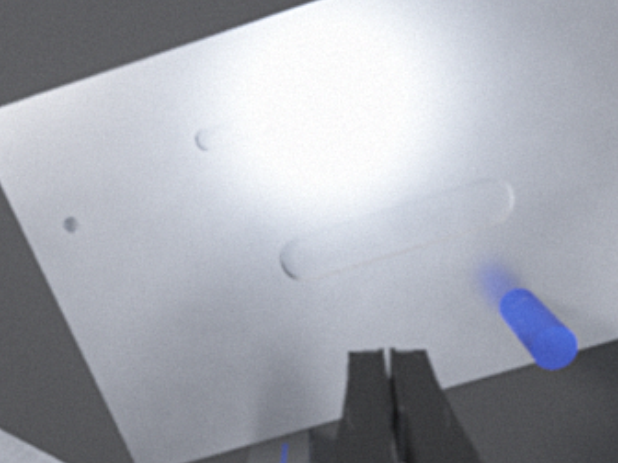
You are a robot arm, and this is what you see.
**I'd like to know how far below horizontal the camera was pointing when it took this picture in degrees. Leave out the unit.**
76

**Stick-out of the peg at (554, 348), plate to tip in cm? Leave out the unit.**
3.4

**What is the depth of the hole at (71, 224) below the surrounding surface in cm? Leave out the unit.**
0.3

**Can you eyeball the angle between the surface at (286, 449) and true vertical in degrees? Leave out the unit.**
0

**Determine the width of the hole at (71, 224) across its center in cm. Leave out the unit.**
0.6

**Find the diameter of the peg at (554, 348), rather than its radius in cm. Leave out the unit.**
1.4

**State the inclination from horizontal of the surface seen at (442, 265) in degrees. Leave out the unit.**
0

